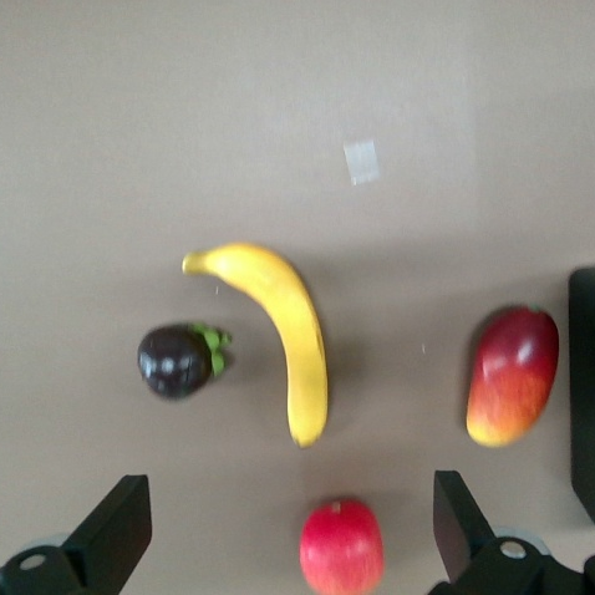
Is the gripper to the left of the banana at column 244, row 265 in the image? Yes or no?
no
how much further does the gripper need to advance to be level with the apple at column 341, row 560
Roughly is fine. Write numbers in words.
two hundred twenty-one millimetres
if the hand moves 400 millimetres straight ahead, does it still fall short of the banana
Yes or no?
no
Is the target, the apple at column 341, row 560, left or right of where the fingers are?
right
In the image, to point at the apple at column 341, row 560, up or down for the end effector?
down
